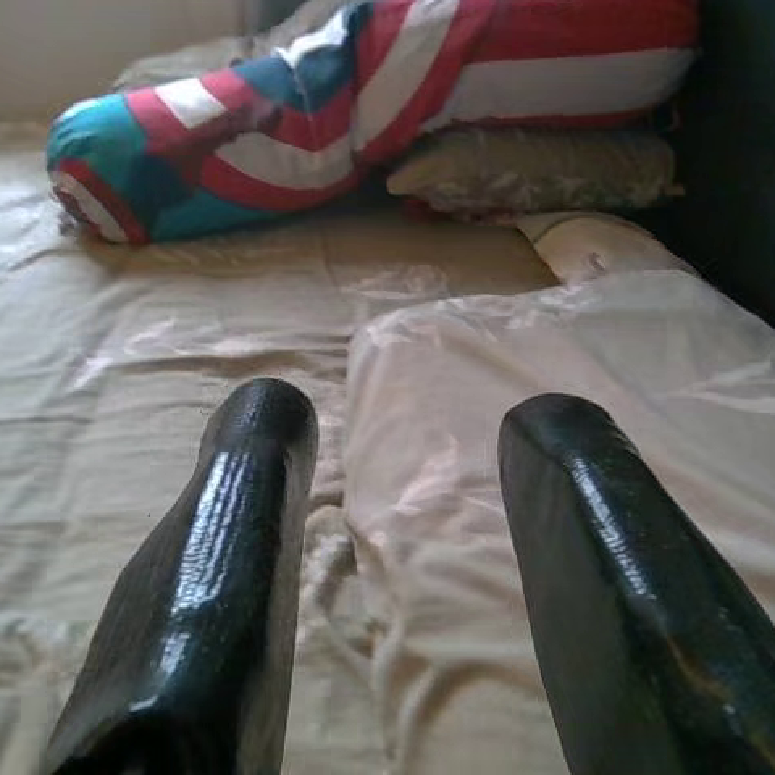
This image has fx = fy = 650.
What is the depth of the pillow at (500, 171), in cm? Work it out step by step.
Actual span ~ 41.1 cm
Edge pixels: (394, 171), (674, 171)
Span in the image = 674 - 394 = 280 px
Distance = focal length * actual span / span in the image = 650 * 41.1 / 280 = 95.4 cm
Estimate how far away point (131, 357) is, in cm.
71.9
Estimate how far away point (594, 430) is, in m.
0.086
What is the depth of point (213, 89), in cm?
86.3
